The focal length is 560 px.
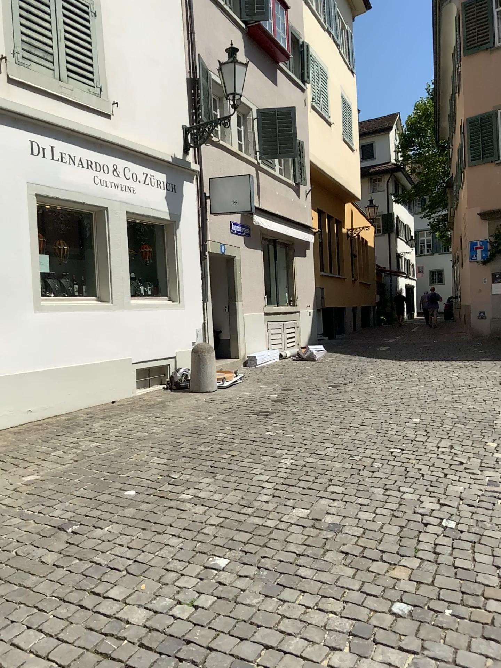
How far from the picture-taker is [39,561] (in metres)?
2.99

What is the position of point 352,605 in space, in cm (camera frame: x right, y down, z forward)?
(45, 123, 250)

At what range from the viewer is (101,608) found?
2520mm

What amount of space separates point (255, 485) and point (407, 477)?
113 centimetres

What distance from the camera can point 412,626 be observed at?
92.7 inches

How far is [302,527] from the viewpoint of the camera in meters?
3.32

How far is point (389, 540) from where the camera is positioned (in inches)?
123

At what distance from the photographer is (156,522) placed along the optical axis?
136 inches

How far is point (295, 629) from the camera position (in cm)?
235

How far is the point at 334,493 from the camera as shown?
3857 millimetres

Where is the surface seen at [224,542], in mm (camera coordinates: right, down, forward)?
(-153, 1186, 3133)

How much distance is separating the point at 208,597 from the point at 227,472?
187 centimetres

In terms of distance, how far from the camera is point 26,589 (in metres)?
2.71

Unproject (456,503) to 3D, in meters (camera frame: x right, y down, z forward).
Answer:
(1.34, 1.12, 3.63)
